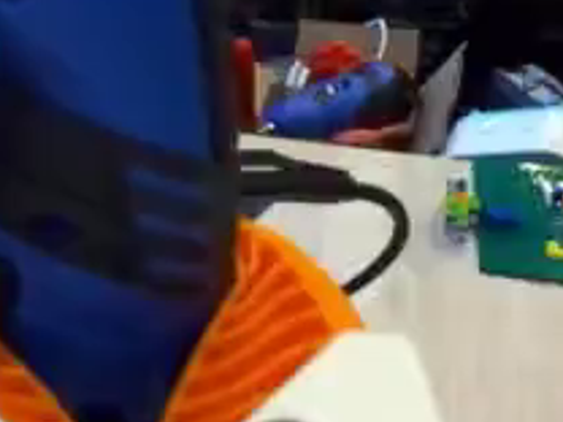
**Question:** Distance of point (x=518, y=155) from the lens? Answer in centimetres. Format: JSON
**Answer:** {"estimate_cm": 88.0}

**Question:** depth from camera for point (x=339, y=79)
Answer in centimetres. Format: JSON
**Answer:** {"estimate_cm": 108.8}

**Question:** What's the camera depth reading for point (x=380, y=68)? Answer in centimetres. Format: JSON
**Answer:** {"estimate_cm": 110.1}

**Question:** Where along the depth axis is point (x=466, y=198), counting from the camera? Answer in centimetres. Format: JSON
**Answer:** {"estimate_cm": 79.5}

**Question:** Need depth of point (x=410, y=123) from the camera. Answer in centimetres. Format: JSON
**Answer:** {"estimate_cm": 109.8}

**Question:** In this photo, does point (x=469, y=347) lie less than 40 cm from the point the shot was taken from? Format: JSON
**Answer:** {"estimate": false}

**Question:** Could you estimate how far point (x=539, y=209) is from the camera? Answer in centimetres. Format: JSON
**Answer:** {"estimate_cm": 80.8}

